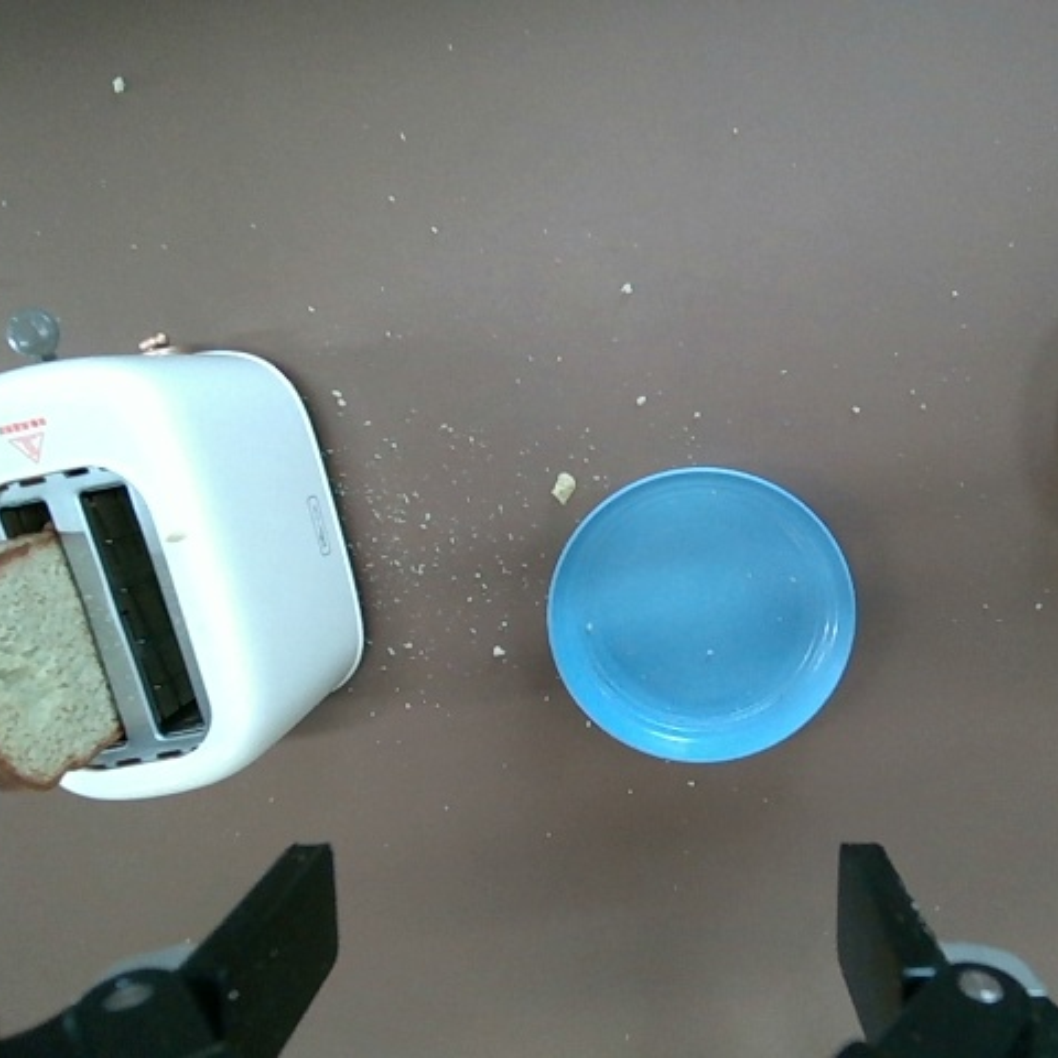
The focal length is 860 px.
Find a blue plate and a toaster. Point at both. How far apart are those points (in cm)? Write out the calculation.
Blue plate: pixel (704, 607), depth ≈ 56.4 cm
Toaster: pixel (175, 468), depth ≈ 40.0 cm
Difference in the image plane ≈ 27.2 cm
Depth difference = 56.4 − 40.0 = 16.4 cm
Straight-line distance = √(difference in the image plane² + depth difference²) = √(27.2² + 16.4²) = 31.8 cm
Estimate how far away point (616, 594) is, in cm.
56.3
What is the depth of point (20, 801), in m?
0.61
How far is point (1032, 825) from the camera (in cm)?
59.8
